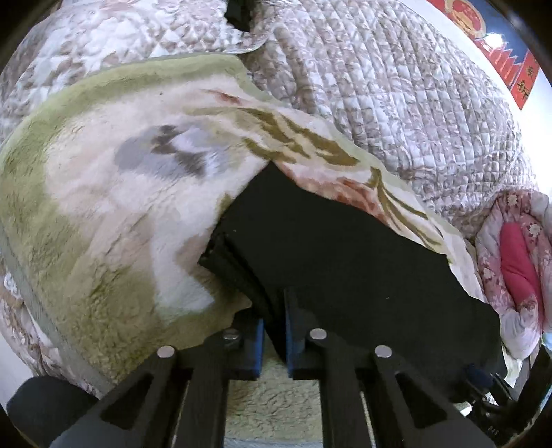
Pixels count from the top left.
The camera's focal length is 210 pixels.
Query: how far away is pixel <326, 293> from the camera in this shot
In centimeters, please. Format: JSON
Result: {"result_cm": 13.7}
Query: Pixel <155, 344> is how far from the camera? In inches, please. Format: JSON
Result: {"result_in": 3.2}
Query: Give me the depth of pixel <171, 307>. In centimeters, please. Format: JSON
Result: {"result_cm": 9.4}
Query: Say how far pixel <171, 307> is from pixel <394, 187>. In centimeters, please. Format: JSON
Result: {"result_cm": 42.7}
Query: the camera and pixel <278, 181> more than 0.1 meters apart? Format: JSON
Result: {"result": true}
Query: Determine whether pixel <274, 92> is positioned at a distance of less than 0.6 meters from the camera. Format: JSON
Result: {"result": true}
